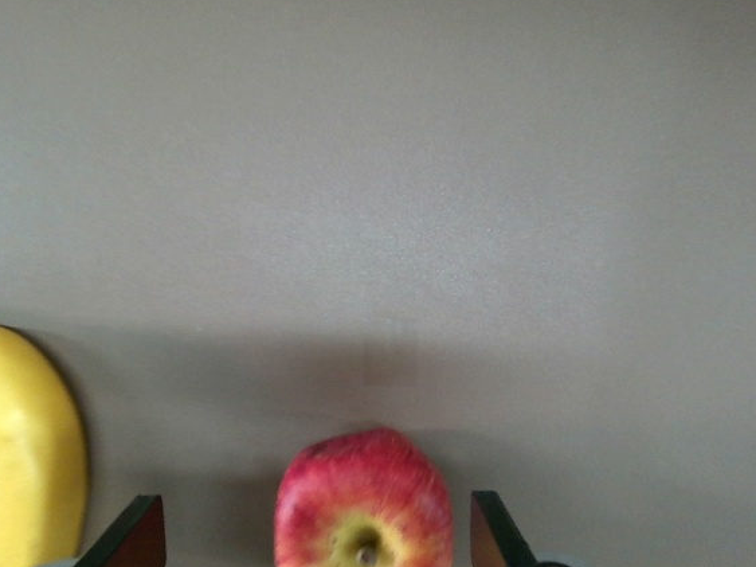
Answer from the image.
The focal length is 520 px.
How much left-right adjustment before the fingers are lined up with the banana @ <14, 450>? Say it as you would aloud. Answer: Left: five inches
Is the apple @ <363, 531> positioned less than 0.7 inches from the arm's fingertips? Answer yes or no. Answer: No
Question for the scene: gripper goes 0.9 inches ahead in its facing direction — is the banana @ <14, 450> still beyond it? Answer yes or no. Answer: Yes
